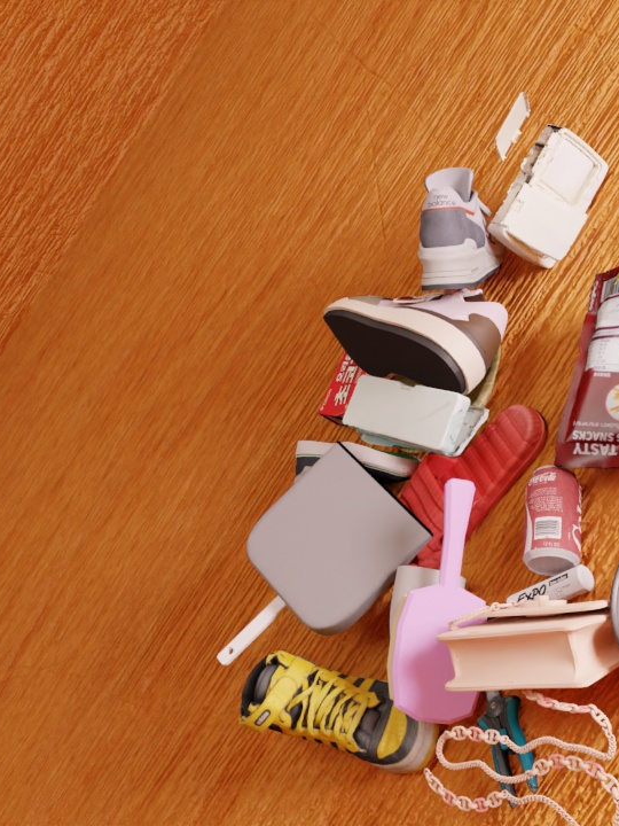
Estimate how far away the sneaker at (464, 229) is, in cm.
121.8
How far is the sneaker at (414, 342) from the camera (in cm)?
123.8
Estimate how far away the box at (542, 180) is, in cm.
116.3
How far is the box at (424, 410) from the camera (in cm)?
117.9
